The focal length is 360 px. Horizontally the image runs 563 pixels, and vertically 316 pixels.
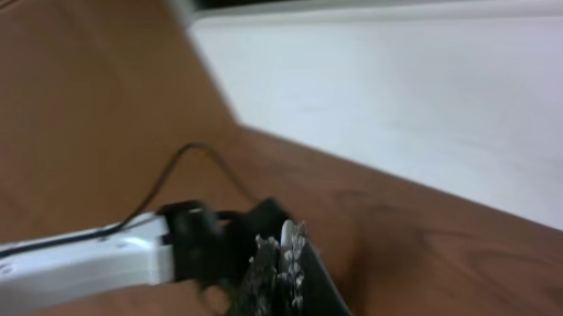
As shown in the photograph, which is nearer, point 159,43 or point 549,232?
point 549,232

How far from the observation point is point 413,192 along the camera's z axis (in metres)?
0.717

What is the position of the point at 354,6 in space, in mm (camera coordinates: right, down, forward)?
(116, -242, 558)

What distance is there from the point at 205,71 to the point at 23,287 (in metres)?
0.861

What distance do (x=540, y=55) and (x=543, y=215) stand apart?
282mm

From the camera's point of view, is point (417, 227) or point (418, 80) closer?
point (418, 80)

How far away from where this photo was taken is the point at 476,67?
0.472 meters

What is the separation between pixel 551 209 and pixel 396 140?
265mm

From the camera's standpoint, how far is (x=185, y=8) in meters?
0.993

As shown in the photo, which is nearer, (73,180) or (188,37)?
(73,180)

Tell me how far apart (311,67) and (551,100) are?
0.412m

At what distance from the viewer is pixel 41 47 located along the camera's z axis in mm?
816

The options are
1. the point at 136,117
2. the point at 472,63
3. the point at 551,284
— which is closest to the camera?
the point at 472,63

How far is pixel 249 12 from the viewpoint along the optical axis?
771mm

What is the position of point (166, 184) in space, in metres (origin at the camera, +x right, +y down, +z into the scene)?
(-0.348, 0.079, 1.088)

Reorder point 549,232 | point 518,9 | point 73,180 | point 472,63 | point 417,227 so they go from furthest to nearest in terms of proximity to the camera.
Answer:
point 73,180
point 417,227
point 549,232
point 472,63
point 518,9

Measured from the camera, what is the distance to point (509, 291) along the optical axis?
1.713 ft

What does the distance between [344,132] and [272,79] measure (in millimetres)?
220

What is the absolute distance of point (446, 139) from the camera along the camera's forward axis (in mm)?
597

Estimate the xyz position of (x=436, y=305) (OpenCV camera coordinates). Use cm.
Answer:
(23.4, 22.2, 54.7)

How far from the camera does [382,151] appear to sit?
0.746m

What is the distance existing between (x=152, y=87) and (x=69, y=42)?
0.741ft

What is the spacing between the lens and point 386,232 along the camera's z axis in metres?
0.674
